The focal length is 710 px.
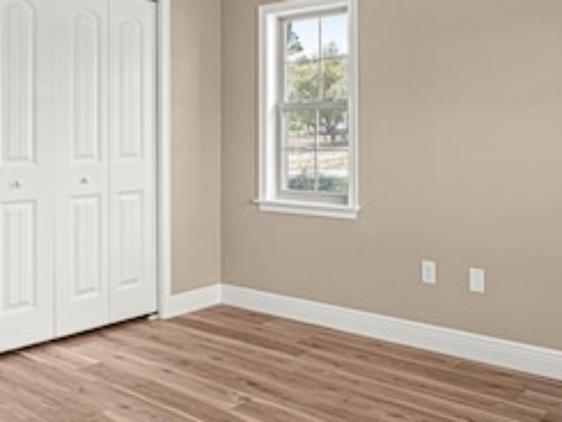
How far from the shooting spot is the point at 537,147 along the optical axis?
12.3ft

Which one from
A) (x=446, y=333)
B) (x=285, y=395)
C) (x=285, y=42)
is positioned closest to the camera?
(x=285, y=395)

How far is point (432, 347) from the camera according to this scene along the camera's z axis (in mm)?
4239

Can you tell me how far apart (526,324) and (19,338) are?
9.09 feet

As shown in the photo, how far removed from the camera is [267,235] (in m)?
5.01

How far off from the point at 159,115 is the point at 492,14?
225cm

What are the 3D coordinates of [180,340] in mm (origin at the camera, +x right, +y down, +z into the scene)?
(-618, 765, 4391)

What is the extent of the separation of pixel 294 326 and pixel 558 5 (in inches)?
98.0

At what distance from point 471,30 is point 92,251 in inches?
103

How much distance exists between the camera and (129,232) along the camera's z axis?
185 inches

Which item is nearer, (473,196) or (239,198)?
(473,196)

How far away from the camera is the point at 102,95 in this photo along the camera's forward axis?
14.5 feet

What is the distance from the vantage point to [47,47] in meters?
4.03

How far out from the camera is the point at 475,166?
13.1 feet

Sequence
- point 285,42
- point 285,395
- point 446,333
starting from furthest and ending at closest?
1. point 285,42
2. point 446,333
3. point 285,395

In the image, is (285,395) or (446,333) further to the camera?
(446,333)

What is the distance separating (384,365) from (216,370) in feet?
2.94

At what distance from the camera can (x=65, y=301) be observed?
4.34 metres

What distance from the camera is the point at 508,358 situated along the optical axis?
3959 millimetres

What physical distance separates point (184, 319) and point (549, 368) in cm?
226

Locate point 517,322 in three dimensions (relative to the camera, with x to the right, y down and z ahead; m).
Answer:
(1.23, 0.56, 3.92)

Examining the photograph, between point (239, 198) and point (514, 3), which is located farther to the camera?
point (239, 198)

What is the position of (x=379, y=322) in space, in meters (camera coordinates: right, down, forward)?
(0.59, 0.65, 4.46)
